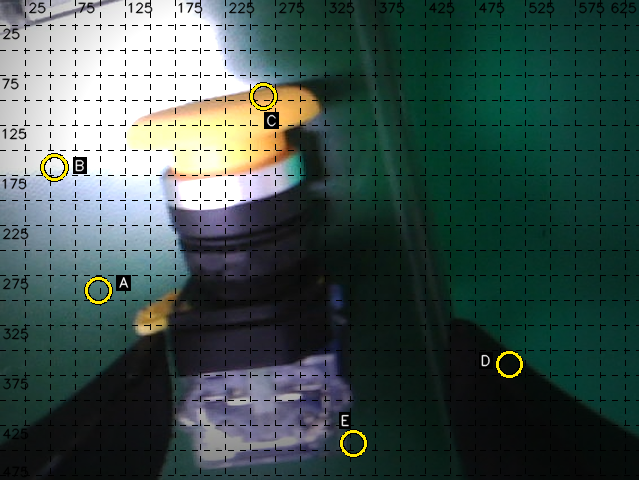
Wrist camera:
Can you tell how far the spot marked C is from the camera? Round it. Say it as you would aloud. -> eleven centimetres
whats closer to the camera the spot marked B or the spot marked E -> the spot marked B
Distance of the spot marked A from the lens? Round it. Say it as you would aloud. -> fourteen centimetres
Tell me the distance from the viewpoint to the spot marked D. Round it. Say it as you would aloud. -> ten centimetres
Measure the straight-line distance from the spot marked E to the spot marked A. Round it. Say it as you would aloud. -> eight centimetres
